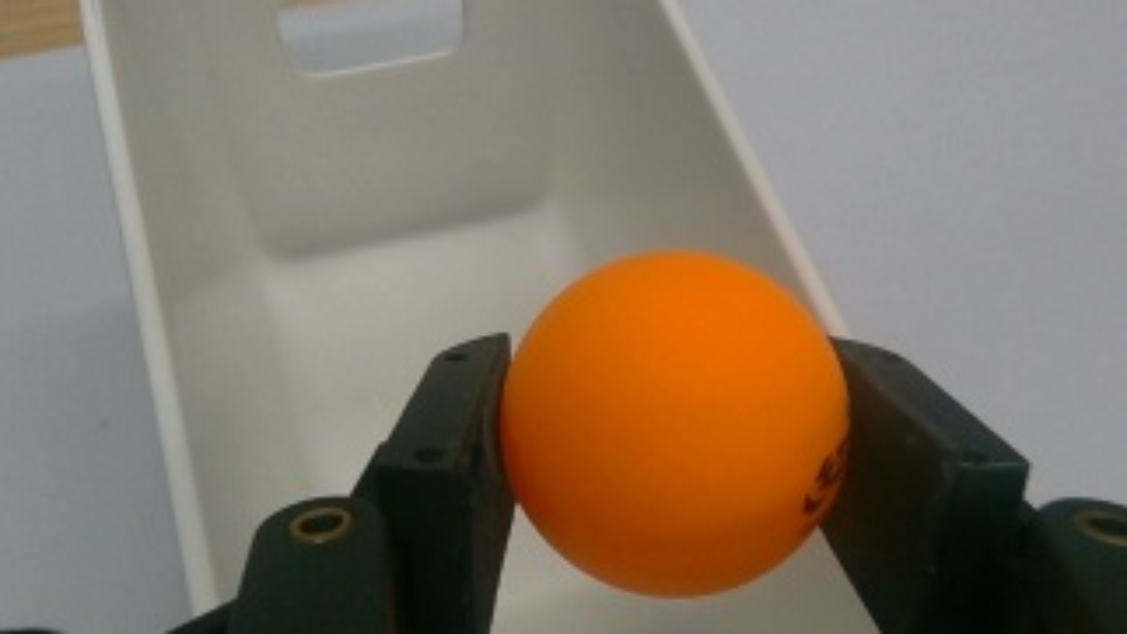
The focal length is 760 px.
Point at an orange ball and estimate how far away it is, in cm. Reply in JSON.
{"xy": [673, 394], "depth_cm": 8.2}
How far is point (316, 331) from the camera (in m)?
0.21
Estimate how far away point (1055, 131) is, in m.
0.27
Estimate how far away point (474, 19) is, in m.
0.18
